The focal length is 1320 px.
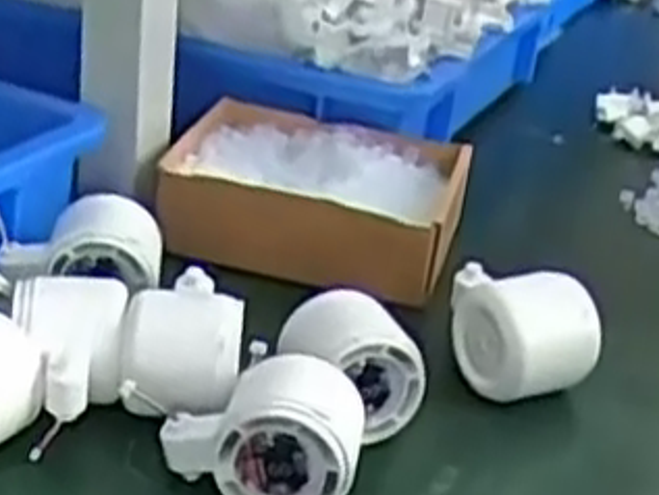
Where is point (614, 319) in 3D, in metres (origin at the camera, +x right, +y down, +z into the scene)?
(0.198, 0.050, 0.927)

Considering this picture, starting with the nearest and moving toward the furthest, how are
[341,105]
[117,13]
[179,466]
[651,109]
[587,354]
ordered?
[179,466] → [587,354] → [117,13] → [341,105] → [651,109]

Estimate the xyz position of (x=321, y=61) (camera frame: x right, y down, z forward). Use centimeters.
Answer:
(-0.6, -12.2, 86.4)

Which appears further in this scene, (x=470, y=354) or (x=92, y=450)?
(x=470, y=354)

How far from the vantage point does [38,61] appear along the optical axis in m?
0.951

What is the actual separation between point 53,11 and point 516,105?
40.9 cm

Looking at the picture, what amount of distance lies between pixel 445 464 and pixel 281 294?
21.2 cm

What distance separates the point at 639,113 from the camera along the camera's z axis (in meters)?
1.107

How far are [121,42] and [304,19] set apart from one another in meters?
0.165

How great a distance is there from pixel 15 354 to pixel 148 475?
8.0 cm

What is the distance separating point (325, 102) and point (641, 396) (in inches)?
11.93

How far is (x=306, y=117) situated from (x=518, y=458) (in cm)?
32.9

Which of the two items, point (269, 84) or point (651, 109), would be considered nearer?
point (269, 84)

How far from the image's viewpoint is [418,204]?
0.846 metres

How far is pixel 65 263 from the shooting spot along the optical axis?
674 mm

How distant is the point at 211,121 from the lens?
841 mm

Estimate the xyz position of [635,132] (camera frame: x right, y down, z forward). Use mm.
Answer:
(248, -94, 1087)

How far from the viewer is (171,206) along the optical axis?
775 mm

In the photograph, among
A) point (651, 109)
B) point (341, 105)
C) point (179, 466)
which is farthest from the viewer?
point (651, 109)

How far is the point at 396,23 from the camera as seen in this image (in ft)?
2.947

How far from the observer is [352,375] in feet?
1.927

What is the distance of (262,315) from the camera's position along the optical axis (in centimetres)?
77.6
